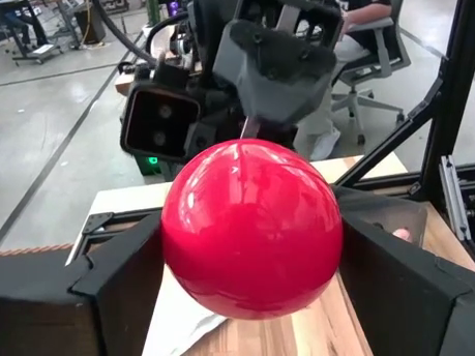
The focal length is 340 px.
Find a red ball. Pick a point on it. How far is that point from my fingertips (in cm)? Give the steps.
Where the fingertips would meet: at (256, 231), depth: about 11.0 cm
Red ball: at (251, 226), depth: about 9.0 cm
Ahead = object depth - fingertip depth = 9.0 - 11.0 = -2.0 cm
Right of the fingertips: about -0.3 cm
Down from the fingertips: about -0.5 cm
Total distance = sqrt(ahead^2 + right^2 + down^2) = sqrt((-2.0)^2 + (-0.3)^2 + (-0.5)^2) = 2.1 cm
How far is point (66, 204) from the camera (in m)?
2.491
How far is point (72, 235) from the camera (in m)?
2.194
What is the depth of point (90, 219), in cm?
78.3
